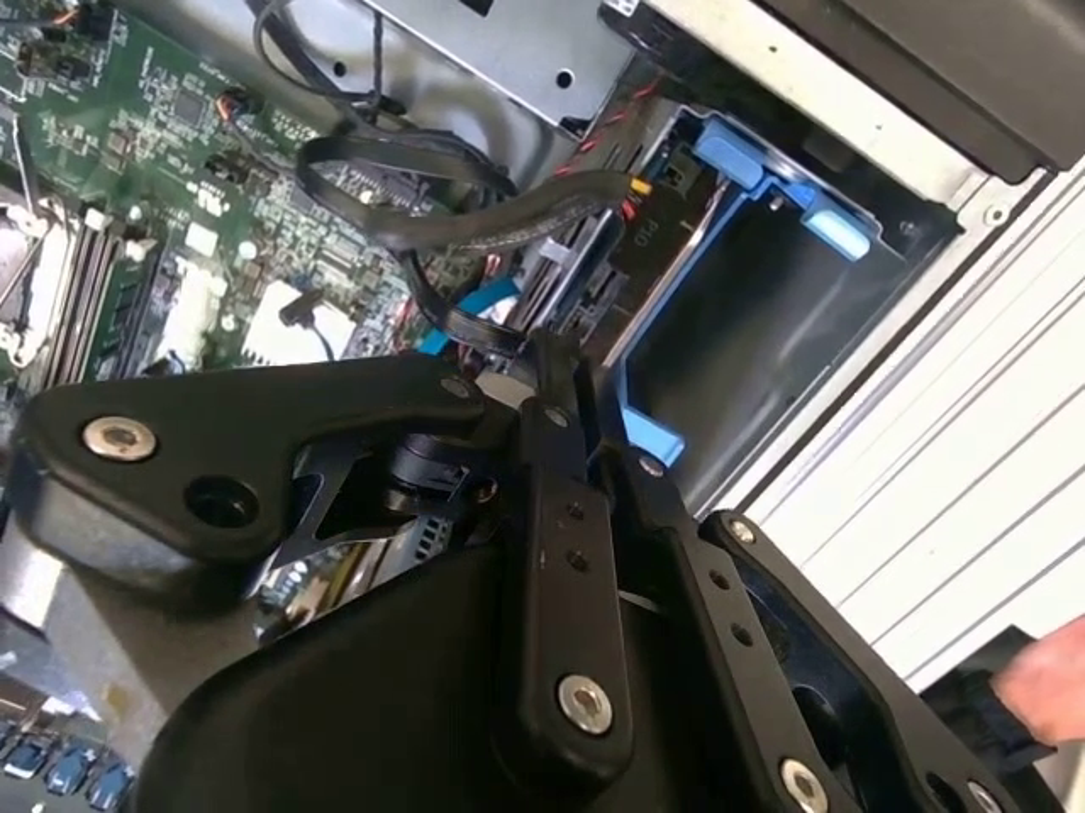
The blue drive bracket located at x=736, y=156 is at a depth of 15.2 cm.
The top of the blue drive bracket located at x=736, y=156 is 15.5 cm above the table.
